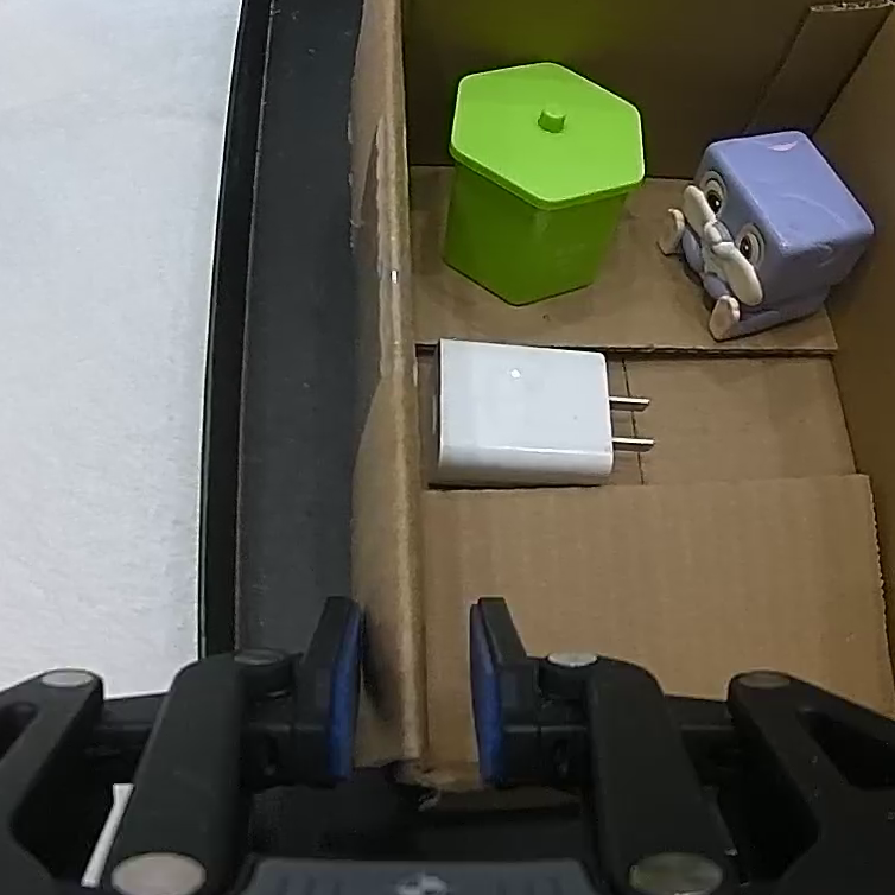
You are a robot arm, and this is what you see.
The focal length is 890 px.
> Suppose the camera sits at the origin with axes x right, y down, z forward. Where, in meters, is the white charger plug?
(0.028, 0.001, 0.234)
